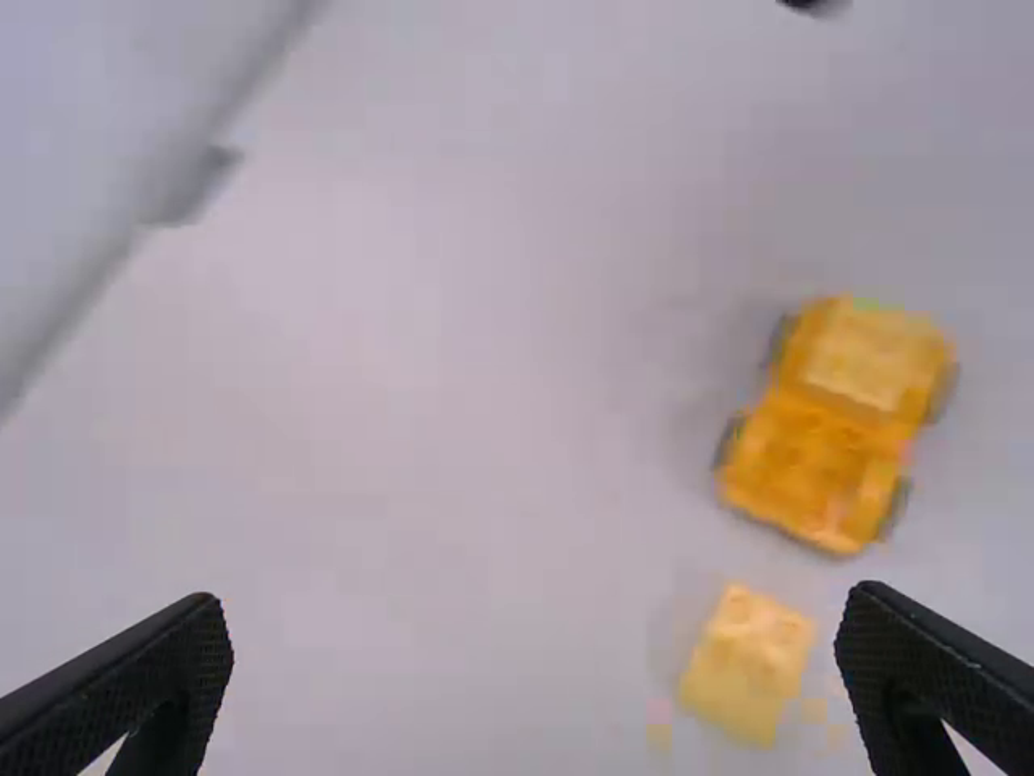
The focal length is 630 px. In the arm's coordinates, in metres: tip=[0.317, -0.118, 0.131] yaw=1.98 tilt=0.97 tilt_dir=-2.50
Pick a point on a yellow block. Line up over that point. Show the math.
Yellow block: at (748, 665)
Spot straight below the gripper: (670, 678)
Gap right in the image: about 0.029 m
Gap up in the image: about 0.003 m
Image right, in the arm's axes = (cos(yaw), sin(yaw)) = (cos(1.98), sin(1.98)) = (-0.398, 0.917)
Image up, in the arm's axes = (-sin(yaw), cos(yaw)) = (-0.917, -0.398)
Move = gap right * image right + gap up * image up = 0.029 * (-0.398, 0.917) + 0.003 * (-0.917, -0.398) = (-0.014, 0.025) m
Target = tip + move = (0.317, -0.118) + (-0.014, 0.025) = (0.303, -0.093) m
Distance to move = sqrt((-0.014)^2 + 0.025^2) = 0.029 m
Lined up before moving (within 0.02 m)? 0.029 >= 0.02, so no
